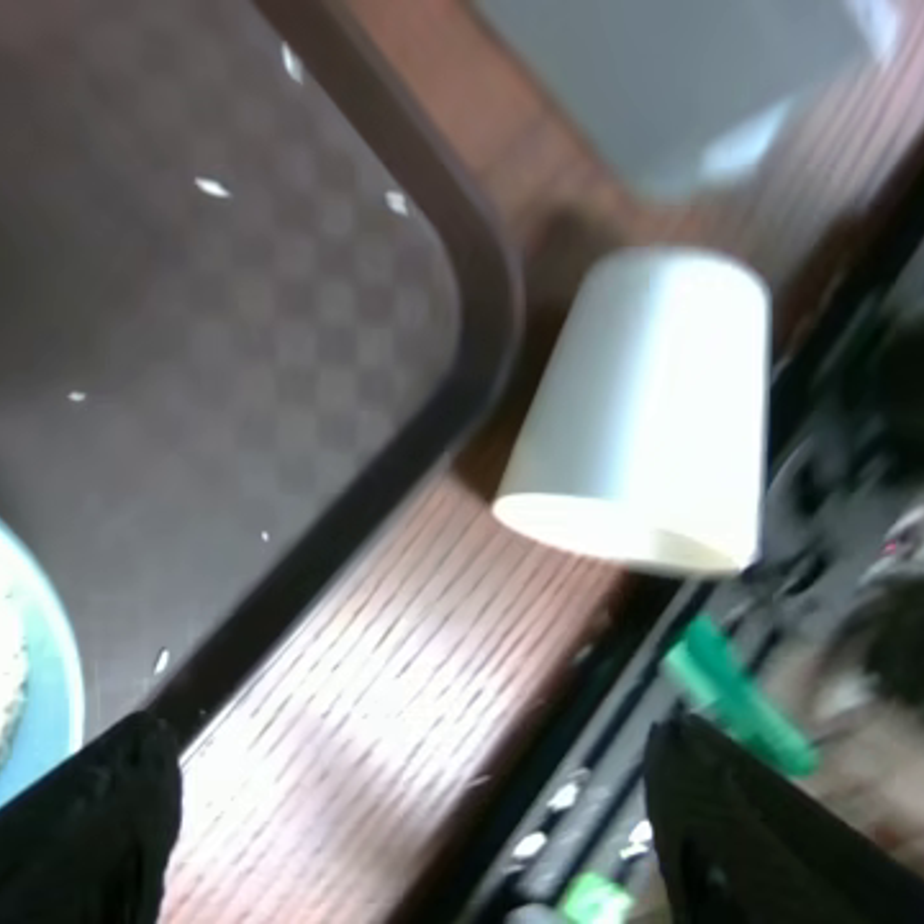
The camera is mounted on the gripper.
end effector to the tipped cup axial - 13.6 centimeters
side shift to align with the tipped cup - 6.2 centimeters right
